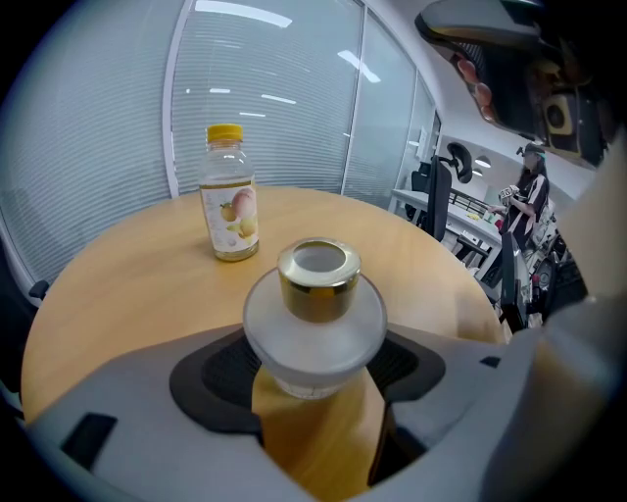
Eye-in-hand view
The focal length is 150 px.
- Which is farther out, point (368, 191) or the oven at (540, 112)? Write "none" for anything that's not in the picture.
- none
- is point (386, 147) closer than 200 centimetres to the camera
Write 1 for yes and 0 for no.
- 1
- Next, the distance between point (386, 131) and point (438, 168).
- ~104 centimetres
- Point to any container, then give the depth in centimetres. Write "none" for anything that's not in the picture.
- (313, 324), 6 centimetres
